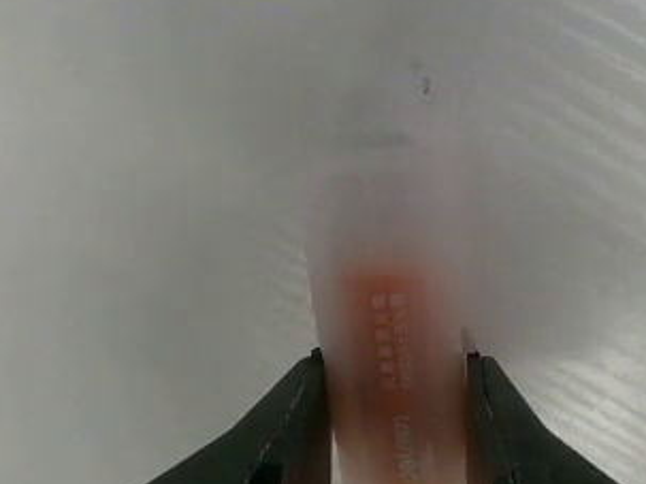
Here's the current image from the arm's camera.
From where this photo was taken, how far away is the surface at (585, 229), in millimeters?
It's roughly 142 mm from the lens.

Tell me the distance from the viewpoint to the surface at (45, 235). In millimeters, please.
It's about 168 mm away.

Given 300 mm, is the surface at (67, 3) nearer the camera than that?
yep

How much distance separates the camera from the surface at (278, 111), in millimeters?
Maybe 148 mm.

